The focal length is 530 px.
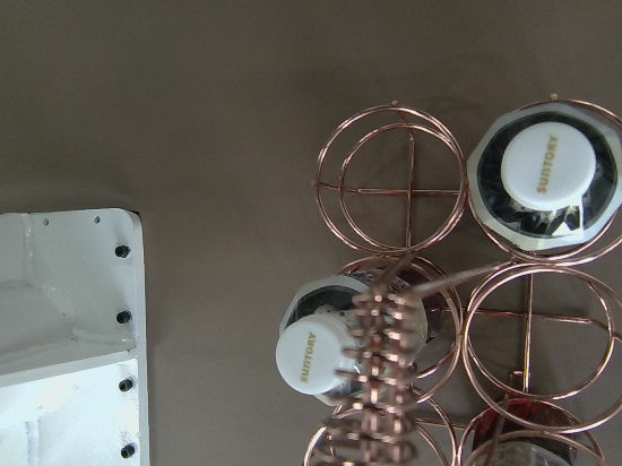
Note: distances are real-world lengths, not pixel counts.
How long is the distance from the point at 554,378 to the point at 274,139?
0.289 metres

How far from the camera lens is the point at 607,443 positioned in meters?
0.381

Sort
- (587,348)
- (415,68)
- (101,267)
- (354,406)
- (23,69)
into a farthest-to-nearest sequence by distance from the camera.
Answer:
(23,69)
(101,267)
(415,68)
(587,348)
(354,406)

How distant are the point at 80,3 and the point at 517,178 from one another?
469 millimetres

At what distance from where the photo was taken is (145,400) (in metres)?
0.493

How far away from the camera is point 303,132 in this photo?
1.462ft

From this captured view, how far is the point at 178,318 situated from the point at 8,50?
1.110 ft

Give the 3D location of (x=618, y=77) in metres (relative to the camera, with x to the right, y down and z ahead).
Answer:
(0.218, -0.110, 0.376)

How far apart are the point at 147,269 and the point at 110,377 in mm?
108

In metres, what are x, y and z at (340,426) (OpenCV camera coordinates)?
(0.015, 0.100, 0.274)

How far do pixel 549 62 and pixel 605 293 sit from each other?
0.172m

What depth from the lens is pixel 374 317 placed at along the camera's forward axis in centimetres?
26.6

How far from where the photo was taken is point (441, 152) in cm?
41.3

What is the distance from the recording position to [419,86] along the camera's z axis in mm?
417

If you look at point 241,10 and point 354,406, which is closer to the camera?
point 354,406

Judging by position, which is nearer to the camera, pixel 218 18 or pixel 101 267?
pixel 218 18

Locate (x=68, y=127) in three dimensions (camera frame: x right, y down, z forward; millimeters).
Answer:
(-242, -106, 519)

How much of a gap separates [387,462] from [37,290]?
40.9 cm

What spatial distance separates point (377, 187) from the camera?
428 mm

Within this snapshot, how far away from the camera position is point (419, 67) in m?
0.417

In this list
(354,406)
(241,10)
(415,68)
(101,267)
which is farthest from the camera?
(101,267)

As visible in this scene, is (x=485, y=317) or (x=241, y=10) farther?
(x=241, y=10)

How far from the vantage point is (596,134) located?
24.1 cm
